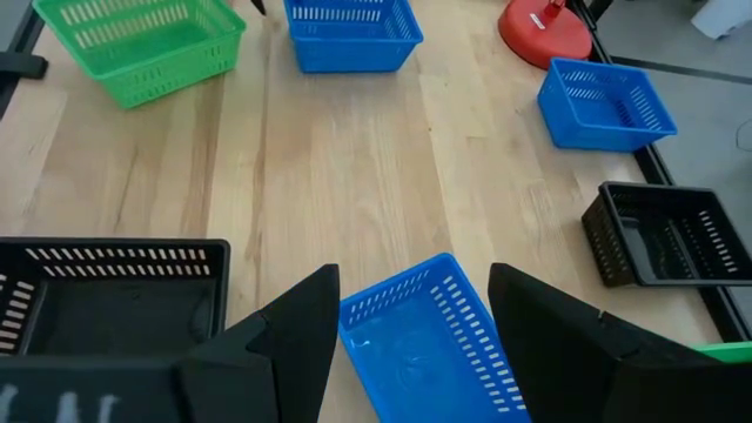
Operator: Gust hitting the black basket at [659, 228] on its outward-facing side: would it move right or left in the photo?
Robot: left
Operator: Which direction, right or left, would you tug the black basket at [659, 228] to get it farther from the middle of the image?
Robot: right
